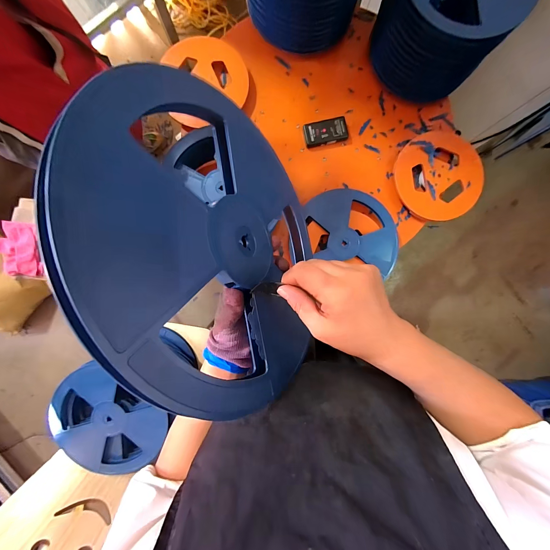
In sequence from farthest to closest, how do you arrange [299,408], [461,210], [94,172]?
1. [461,210]
2. [299,408]
3. [94,172]

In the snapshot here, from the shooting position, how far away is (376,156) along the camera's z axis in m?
0.821

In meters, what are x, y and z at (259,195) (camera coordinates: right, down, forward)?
(-0.019, -0.096, 0.319)

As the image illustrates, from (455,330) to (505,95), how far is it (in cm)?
96.1

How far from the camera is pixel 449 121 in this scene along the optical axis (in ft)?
2.727

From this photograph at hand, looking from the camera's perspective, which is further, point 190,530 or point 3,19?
point 3,19

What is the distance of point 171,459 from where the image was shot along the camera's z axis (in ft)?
1.021

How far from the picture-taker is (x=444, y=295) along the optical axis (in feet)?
4.213

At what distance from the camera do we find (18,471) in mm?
1221

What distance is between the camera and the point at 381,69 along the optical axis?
777 mm

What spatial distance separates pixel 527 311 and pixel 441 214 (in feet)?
3.016

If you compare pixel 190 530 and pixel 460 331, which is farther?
pixel 460 331

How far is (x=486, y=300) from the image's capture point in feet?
4.157

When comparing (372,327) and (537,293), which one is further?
(537,293)

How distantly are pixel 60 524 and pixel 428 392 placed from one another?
0.887 meters

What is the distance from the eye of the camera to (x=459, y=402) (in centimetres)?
25.2

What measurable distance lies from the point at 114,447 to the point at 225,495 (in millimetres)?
770

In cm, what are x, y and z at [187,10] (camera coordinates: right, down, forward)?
(-40.6, -122.7, 121.5)

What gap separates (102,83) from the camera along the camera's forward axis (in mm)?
170

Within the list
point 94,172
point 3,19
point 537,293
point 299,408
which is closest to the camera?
point 94,172

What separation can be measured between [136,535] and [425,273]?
1390 millimetres

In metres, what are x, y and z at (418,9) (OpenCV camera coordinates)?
(0.324, -0.600, 0.592)

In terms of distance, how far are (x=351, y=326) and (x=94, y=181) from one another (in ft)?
0.716
